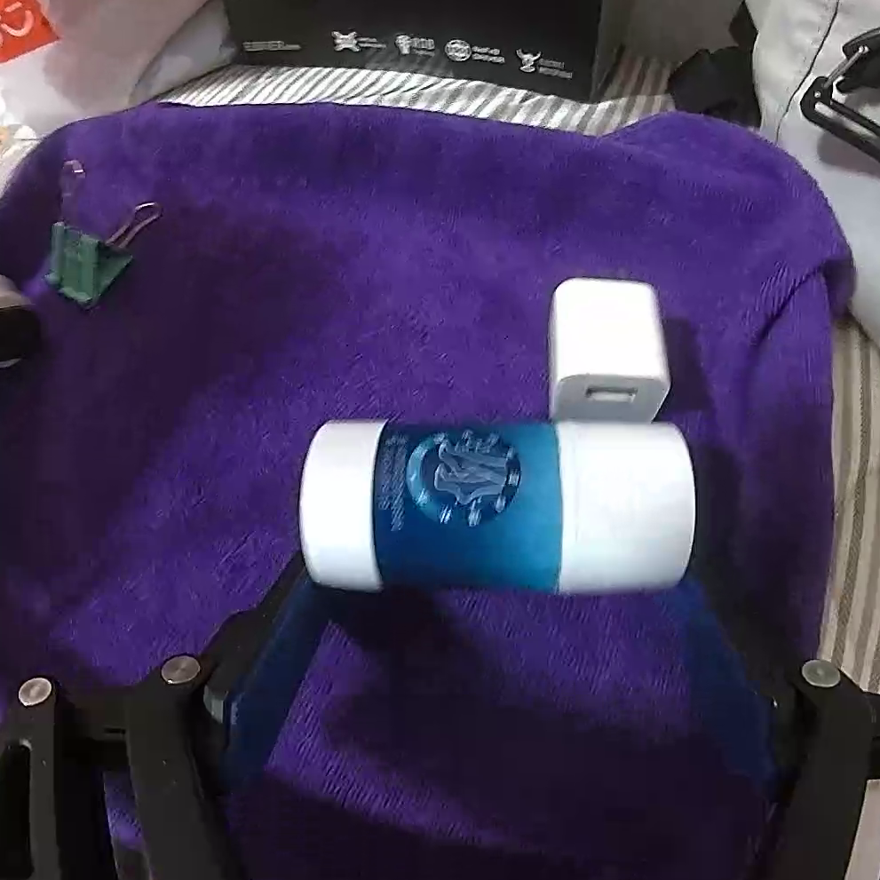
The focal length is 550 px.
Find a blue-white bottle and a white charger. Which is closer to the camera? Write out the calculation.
Blue-white bottle: at (581, 509), depth ≈ 9.7 cm
White charger: at (606, 324), depth ≈ 12.6 cm
Depths: 9.7 < 12.6
Closer: blue-white bottle
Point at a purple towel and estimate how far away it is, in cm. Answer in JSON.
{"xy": [492, 777], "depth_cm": 10.3}
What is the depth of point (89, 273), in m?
0.156
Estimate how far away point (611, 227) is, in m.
0.156
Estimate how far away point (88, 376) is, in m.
0.150
